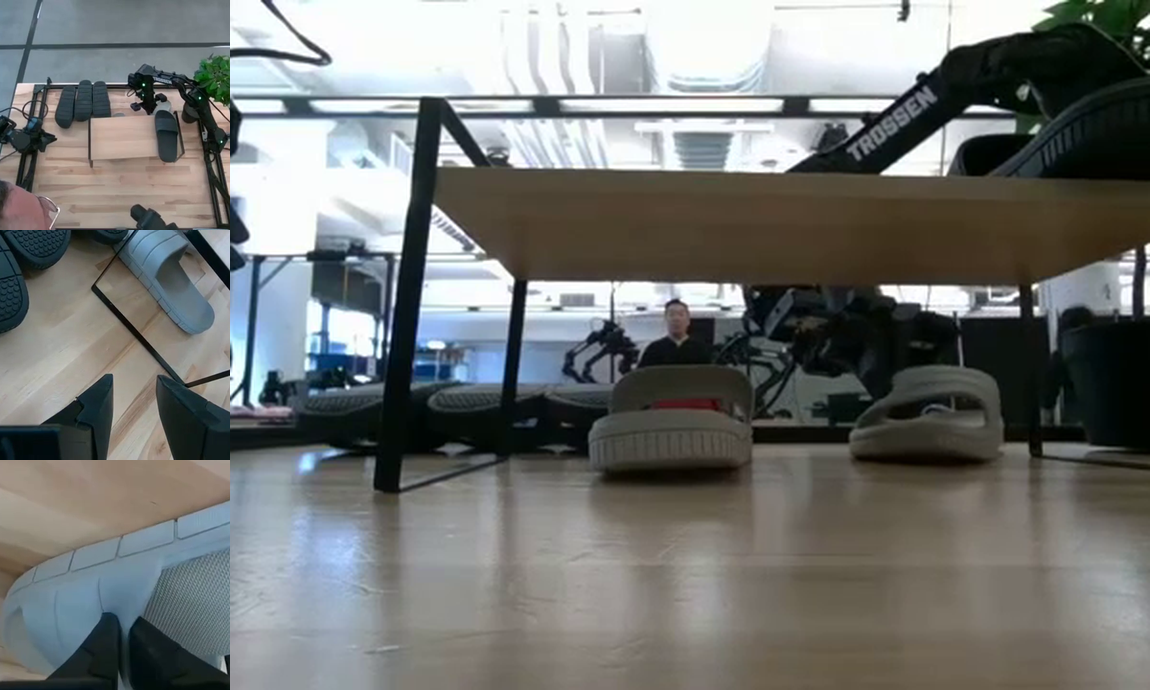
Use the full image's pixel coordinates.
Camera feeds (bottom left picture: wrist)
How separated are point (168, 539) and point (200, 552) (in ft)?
0.043

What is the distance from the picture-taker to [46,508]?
0.107 m

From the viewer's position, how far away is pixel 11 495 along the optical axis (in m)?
0.102

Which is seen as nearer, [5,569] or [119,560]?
[119,560]

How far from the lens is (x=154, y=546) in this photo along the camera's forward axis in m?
0.103

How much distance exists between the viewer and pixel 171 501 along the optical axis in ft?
0.337

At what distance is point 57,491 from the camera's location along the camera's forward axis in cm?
10.1

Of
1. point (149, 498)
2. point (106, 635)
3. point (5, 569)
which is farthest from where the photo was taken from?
point (5, 569)

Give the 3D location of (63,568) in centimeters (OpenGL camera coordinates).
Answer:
(-2.3, 0.3, -11.7)

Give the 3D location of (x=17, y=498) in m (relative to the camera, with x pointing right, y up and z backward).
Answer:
(-0.039, 0.031, -0.103)

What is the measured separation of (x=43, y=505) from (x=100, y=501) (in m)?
0.023

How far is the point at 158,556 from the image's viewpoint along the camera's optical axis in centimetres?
9.9

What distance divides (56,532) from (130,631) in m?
0.056

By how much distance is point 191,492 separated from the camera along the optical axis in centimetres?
10.1

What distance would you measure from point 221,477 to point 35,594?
90 mm

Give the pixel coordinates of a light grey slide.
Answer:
(170, 589)

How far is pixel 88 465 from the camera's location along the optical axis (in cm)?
9.3

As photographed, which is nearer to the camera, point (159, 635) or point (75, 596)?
point (159, 635)
